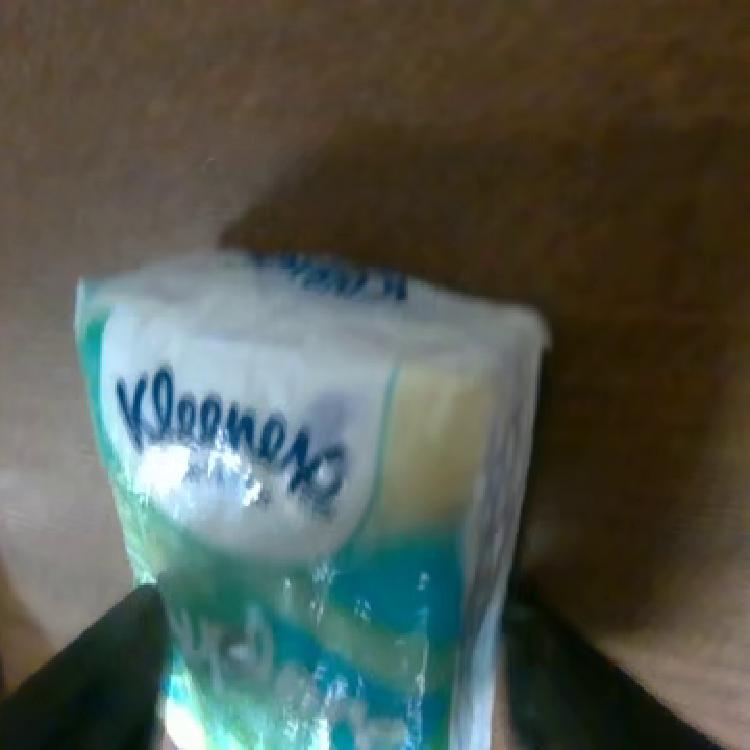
For alignment with the teal packet located at 313,386, how should the TCP move across and up or down in its own frame (meters)?
Answer:
left by 0.002, up by 0.043
